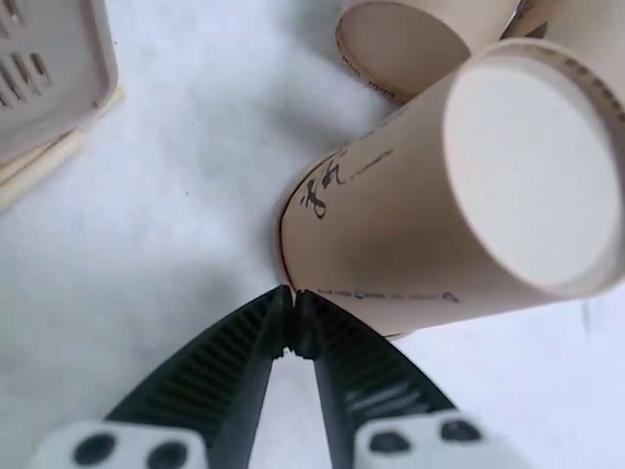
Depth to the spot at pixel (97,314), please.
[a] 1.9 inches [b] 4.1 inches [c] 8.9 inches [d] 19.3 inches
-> b
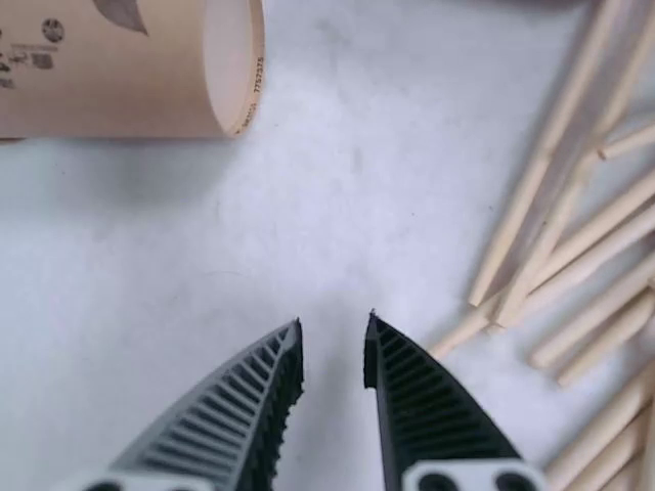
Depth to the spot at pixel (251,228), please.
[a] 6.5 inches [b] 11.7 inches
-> a
